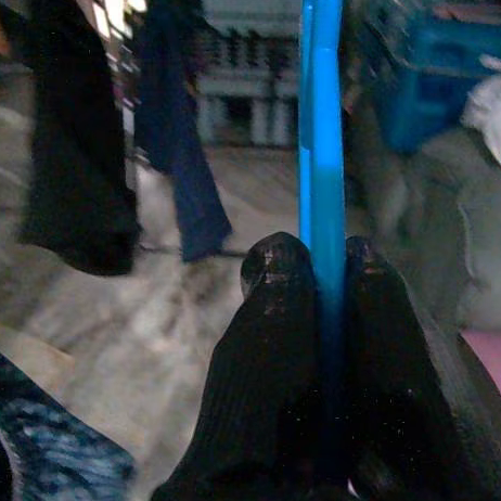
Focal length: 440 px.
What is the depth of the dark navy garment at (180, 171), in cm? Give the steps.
Actual size ~ 31.9 cm
Endpoints: (144, 24), (201, 257)
Size in pixels = sqrt((201 - 144)**2 + (257 - 24)**2) = 240 px
Depth = focal length * actual size / size in pixels = 440 * 31.9 / 240 = 58.5 cm
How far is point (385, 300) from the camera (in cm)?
7.1
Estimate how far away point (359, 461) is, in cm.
6.5
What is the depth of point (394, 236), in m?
0.922
